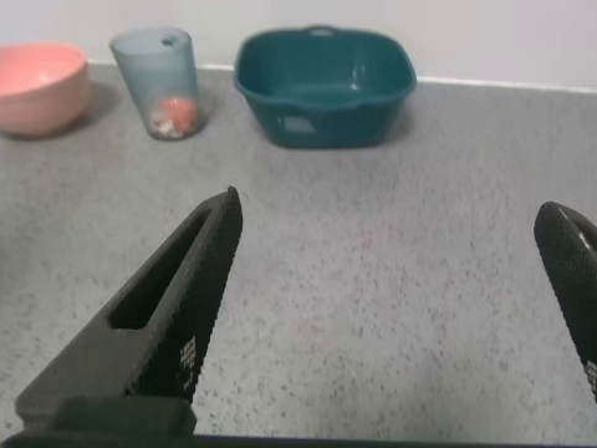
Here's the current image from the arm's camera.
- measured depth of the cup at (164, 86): 0.45 m.
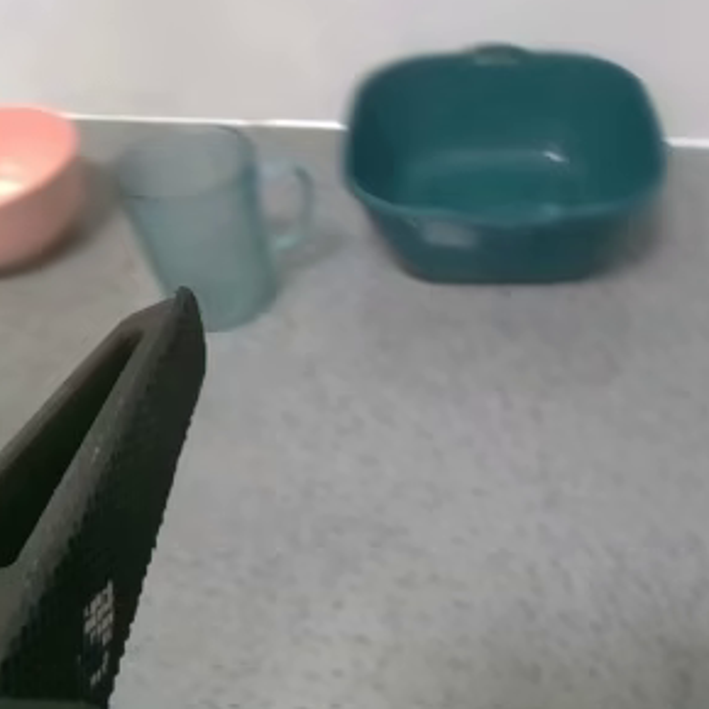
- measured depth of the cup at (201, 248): 0.47 m.
